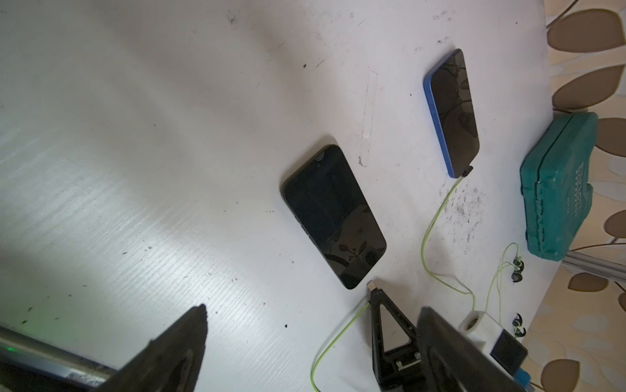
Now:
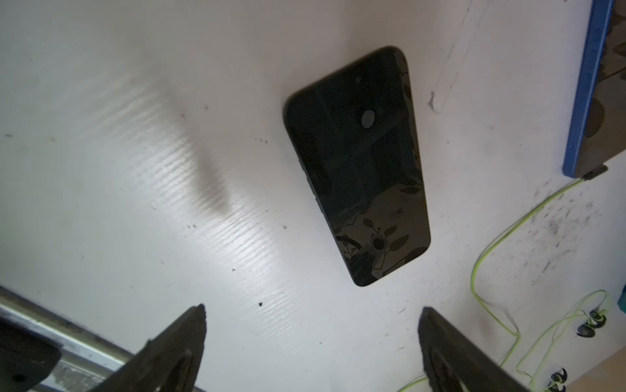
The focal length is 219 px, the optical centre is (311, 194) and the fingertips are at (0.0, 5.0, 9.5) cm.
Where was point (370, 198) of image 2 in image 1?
[340, 225]
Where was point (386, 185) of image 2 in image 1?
[346, 212]
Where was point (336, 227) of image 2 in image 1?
[325, 252]
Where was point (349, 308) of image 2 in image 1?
[347, 309]
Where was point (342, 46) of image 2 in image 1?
[305, 150]
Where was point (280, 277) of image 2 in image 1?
[296, 300]
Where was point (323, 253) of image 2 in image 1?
[321, 272]
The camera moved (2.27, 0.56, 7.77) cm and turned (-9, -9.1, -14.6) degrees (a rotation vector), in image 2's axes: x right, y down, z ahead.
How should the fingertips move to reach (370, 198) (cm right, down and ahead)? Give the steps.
Same point in image 1: (340, 225)
Lens distortion: small
Without the rotation = (340, 225) rotated by (9, 9.1, 14.6) degrees = (371, 202)
Shift in y = 202 − 198 = 4 px, too small to triangulate
Depth ≈ 14.5 cm
Right of the camera = (x − centre x) × depth / focal length = (370 − 311) × 14.5 / 219 = 3.9 cm
Down from the camera = (y − centre y) × depth / focal length = (198 − 194) × 14.5 / 219 = 0.3 cm
From the fingertips = (right, down, depth) − fingertips = (3.9, 0.3, 14.5) − (0.0, 5.0, 9.5) = (3.9, -4.7, 5.0) cm
Between the fingers? no
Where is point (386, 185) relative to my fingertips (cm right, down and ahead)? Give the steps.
Same point in image 1: (346, 212)
Lens distortion: small, but non-square pixels can throw off triangulation
Depth ≈ 14.4 cm
Right of the camera = (x − centre x) × depth / focal length = (386 − 311) × 14.4 / 219 = 4.9 cm
Down from the camera = (y − centre y) × depth / focal length = (185 − 194) × 14.4 / 219 = -0.6 cm
From the fingertips = (right, down, depth) − fingertips = (4.9, -0.6, 14.4) − (0.0, 5.0, 9.5) = (4.9, -5.6, 4.9) cm
Between the fingers? no
